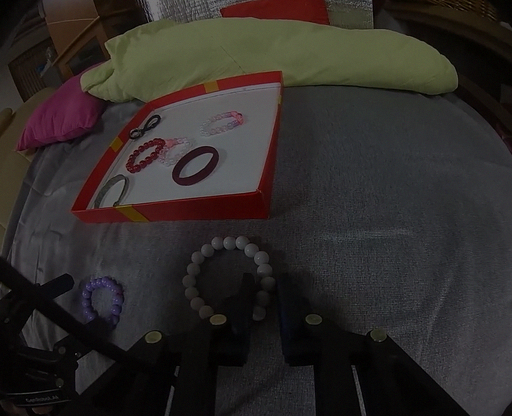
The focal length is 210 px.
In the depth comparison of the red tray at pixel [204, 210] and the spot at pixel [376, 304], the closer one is the spot at pixel [376, 304].
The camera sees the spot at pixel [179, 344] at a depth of 63 millimetres.
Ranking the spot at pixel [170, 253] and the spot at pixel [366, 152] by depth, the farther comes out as the spot at pixel [366, 152].
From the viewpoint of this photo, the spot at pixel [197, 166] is 206 millimetres away.
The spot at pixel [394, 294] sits 105 millimetres from the camera.
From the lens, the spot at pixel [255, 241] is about 149 millimetres away.
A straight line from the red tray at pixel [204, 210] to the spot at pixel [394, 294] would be 147 millimetres long.
